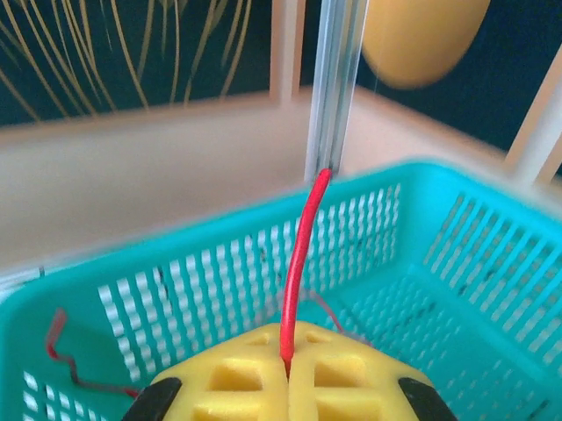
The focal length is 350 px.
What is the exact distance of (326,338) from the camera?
8.0 centimetres

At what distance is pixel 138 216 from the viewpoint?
43.3cm

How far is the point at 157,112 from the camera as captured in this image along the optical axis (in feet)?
1.267

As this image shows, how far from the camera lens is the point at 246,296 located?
0.859 ft

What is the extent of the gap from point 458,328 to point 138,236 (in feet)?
1.228

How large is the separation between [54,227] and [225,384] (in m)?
0.398

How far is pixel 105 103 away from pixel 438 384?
396 millimetres

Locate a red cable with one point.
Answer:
[301,254]

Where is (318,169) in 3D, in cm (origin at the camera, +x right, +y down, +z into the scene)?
(5.8, -6.9, 53.8)

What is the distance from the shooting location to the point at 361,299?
12.36 inches

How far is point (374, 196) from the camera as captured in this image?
294 mm

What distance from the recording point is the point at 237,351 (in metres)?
0.074

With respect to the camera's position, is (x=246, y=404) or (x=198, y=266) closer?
(x=246, y=404)

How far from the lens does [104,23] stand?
1.046 feet

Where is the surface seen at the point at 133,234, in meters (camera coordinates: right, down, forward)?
(-0.187, 0.026, 0.441)

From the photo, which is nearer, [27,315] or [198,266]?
[27,315]

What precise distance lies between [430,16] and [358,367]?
37.9 centimetres
